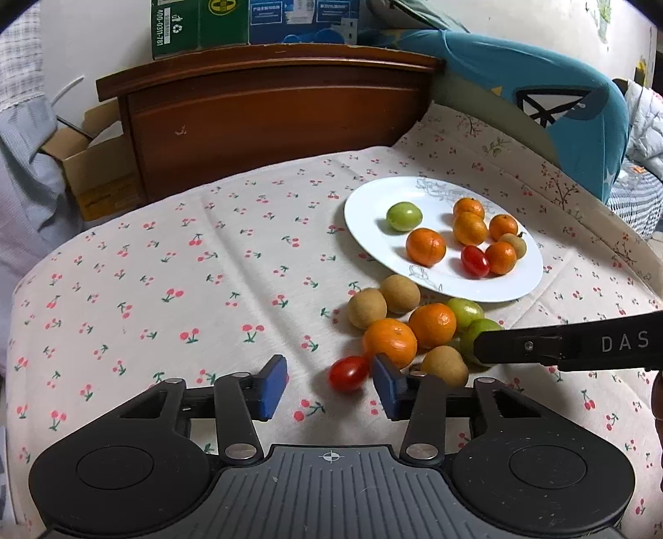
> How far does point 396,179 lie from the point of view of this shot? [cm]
~34.3 cm.
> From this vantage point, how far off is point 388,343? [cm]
~17.0 cm.
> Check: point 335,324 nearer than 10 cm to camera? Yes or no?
No.
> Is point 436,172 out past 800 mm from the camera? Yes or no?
No.
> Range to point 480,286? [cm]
~22.7 cm.
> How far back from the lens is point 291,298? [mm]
~218 mm.
